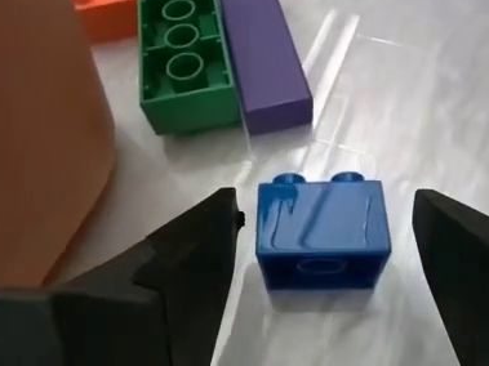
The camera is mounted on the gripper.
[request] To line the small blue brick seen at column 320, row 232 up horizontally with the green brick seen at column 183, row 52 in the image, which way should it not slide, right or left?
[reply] right
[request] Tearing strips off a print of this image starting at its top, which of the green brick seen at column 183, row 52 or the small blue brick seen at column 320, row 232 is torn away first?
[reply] the green brick
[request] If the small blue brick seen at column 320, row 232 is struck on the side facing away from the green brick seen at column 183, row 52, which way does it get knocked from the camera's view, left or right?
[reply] left
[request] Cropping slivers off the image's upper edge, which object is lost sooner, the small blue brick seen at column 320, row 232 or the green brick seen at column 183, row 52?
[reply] the green brick
